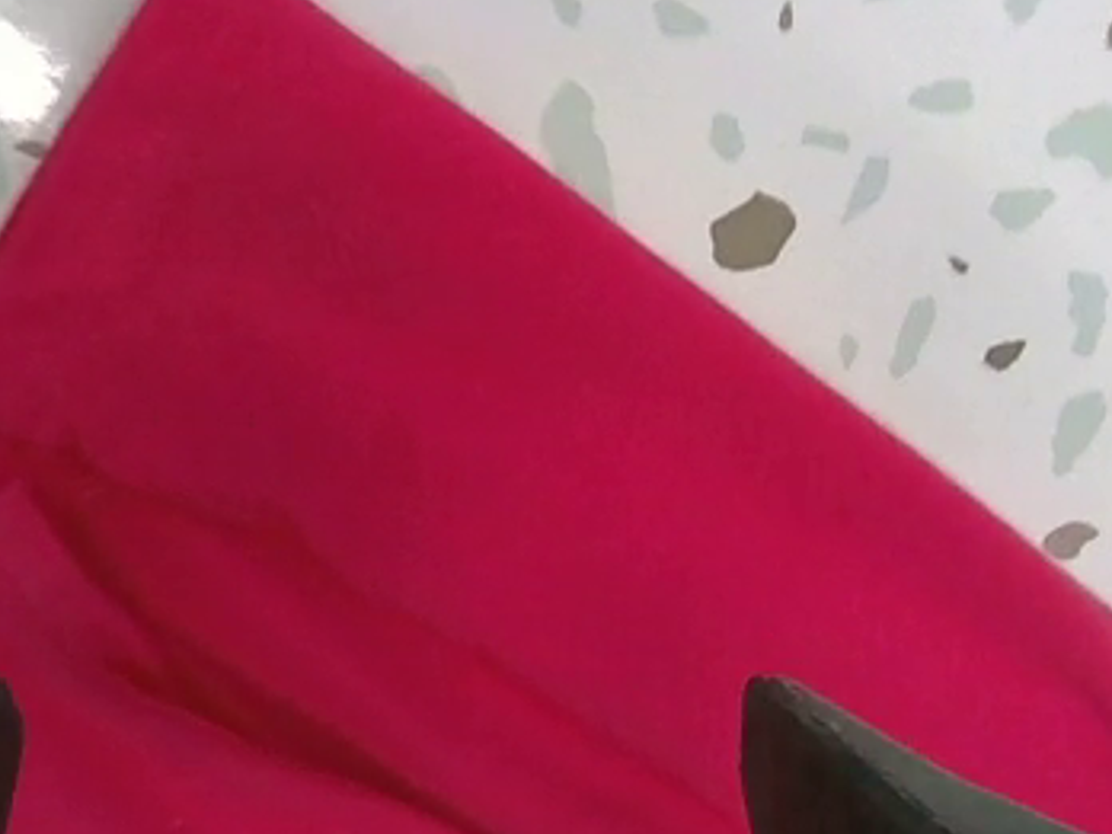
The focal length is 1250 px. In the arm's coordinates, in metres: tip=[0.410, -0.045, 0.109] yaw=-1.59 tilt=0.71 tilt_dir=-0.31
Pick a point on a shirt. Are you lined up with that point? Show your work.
Shirt: at (455, 618)
Spot straight below the gripper: (277, 546)
Offset right in the picture ≈ 0.035 m
Offset up in the picture ≈ -0.016 m
Picture right, in the arm's axes = (cos(yaw), sin(yaw)) = (cos(-1.59), sin(-1.59)) = (-0.019, -1.000)
Picture up, in the arm's axes = (-sin(yaw), cos(yaw)) = (1.000, -0.019)
Move = offset right × picture right + offset up × picture up = 0.035 × (-0.019, -1.000) + (-0.016) × (1.000, -0.019) = (-0.017, -0.035) m
New position = tip + move = (0.410, -0.045) + (-0.017, -0.035) = (0.393, -0.080) m
Distance to move = √((-0.017)² + (-0.035)²) = 0.039 m
Lined up (within 0.02 m)? 0.039 ≥ 0.02, so no
